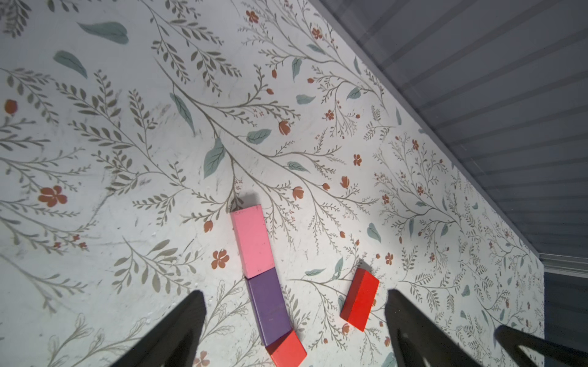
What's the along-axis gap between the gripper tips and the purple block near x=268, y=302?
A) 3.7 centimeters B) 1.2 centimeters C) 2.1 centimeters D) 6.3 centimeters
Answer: D)
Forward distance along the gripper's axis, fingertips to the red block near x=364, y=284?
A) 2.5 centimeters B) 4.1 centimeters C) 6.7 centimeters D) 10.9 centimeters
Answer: D)
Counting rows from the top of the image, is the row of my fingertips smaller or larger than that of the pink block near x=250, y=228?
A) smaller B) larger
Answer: B)
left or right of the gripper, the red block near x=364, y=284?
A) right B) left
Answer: A)
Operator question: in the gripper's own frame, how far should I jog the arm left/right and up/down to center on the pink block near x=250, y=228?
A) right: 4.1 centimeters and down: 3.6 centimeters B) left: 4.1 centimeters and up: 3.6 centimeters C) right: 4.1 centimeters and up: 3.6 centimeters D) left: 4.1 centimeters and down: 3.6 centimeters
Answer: D)
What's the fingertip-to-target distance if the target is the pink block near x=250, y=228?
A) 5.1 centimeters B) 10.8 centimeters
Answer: B)
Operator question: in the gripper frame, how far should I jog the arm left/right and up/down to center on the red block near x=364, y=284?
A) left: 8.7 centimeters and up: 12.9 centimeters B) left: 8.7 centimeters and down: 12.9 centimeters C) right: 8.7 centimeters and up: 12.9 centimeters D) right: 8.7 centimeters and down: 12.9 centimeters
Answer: D)
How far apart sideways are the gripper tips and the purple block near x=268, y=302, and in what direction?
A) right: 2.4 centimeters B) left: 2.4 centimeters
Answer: B)
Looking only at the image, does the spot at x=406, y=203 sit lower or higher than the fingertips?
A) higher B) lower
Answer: A)
